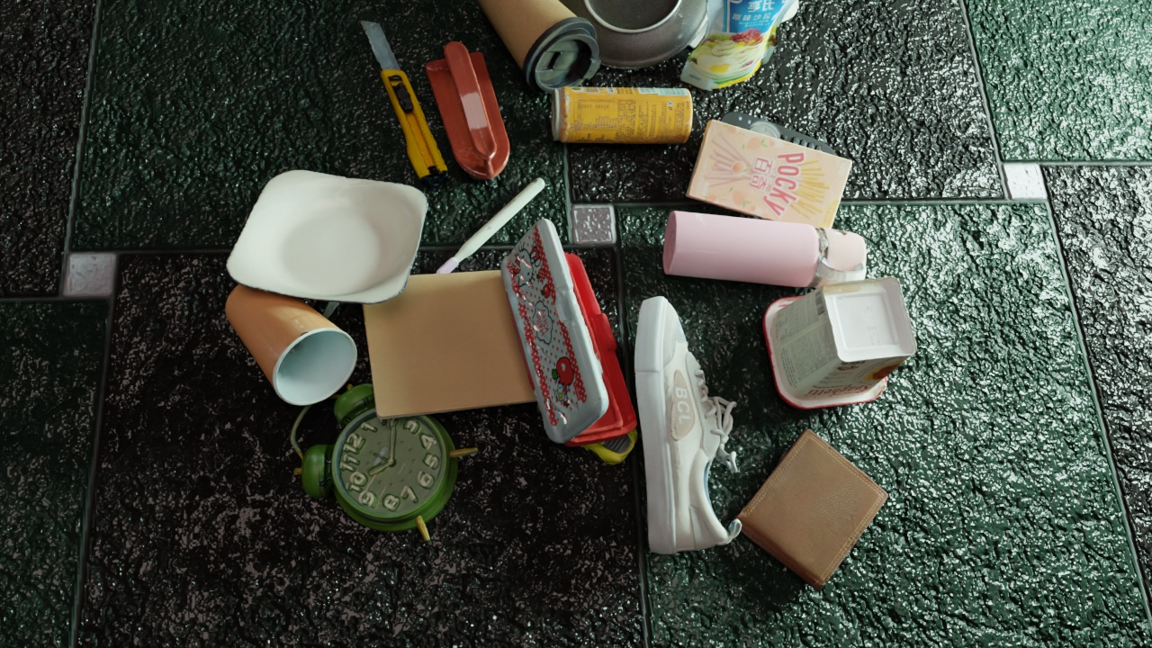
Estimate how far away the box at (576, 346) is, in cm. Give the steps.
Opposite edges: (536, 223), (598, 443)
Real size ~ 20.8 cm
Apparent size = sqrt((598 - 536)**2 + (443 - 223)**2) = 229 px
Focal length ~ 830 px
Distance from the camera = focal length * real size / apparent size = 830 * 20.8 / 229 = 75.4 cm
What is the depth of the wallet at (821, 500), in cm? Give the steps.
Opposite edges: (850, 461), (775, 558)
Real size ~ 11.8 cm
Apparent size = sqrt((850 - 775)**2 + (558 - 461)**2) = 123 px
Distance from the camera = focal length * real size / apparent size = 830 * 11.8 / 123 = 79.6 cm
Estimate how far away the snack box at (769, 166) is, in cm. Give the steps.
Opposite edges: (697, 157), (840, 199)
Real size ~ 15.9 cm
Apparent size = sqrt((840 - 697)**2 + (199 - 157)**2) = 149 px
Distance from the camera = focal length * real size / apparent size = 830 * 15.9 / 149 = 88.6 cm
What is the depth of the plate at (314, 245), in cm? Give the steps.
Opposite edges: (235, 242), (420, 241)
Real size ~ 17.6 cm
Apparent size = sqrt((420 - 235)**2 + (242 - 241)**2) = 185 px
Distance from the camera = focal length * real size / apparent size = 830 * 17.6 / 185 = 79.0 cm
